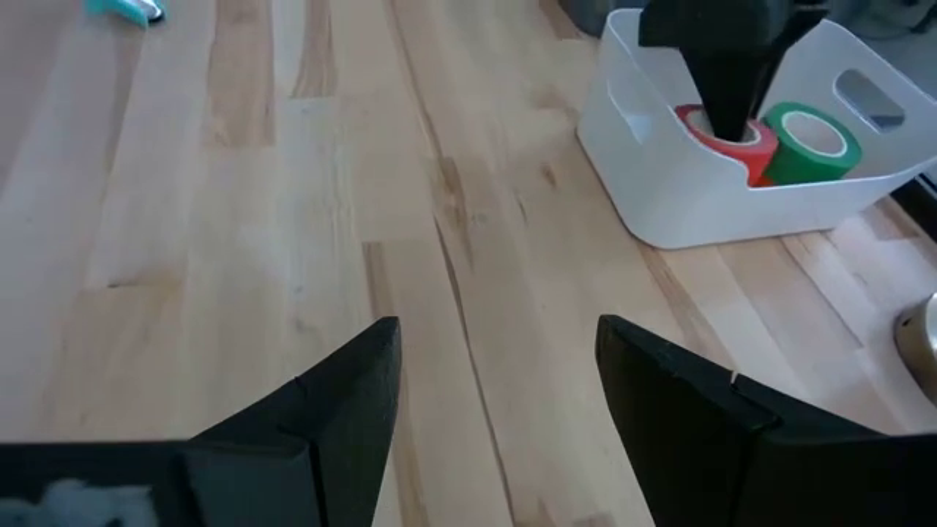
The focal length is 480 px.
Measured from the camera, the white bin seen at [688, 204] is 10.3in away.
Laterally, the green tape roll seen at [817, 154] lies away from the gripper tips by 8.2in right.
To bring the jaws onto the green tape roll seen at [817, 154] vertically in the wrist view, the gripper should travel 0.6in up.
According to the wrist camera, the red tape roll seen at [753, 151] sits relative to the claw's center line at 0.8in up.
The left/right gap between the gripper fingers and the red tape roll seen at [753, 151] measures 6.2in right.
